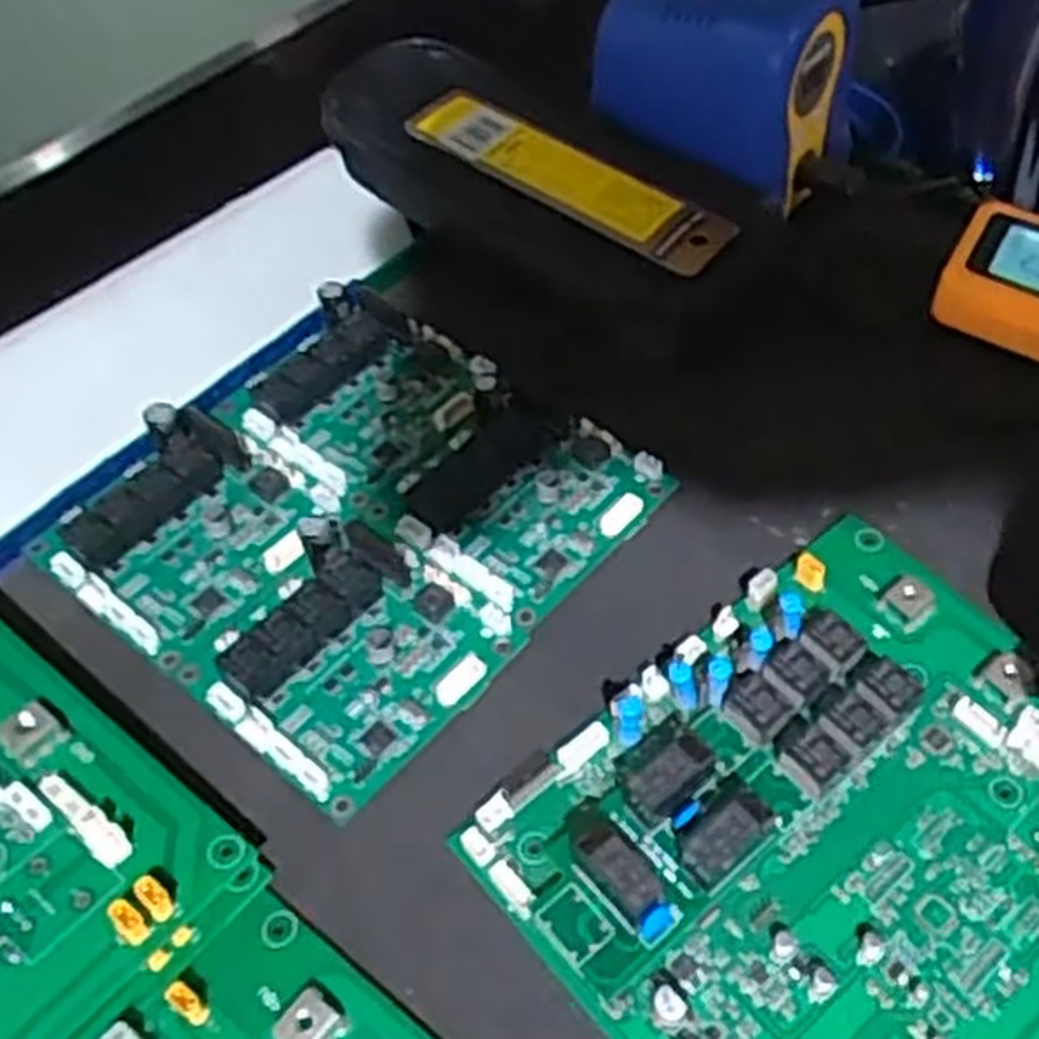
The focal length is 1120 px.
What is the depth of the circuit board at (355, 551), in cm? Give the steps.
Edges: (495, 370), (185, 692)
True size ≈ 17.8 cm
Apparent size = √((495 − 185)² + (692 − 370)²) = 447 px
Distance = focal length × true size / apparent size = 1120 × 17.8 / 447 = 44.6 cm
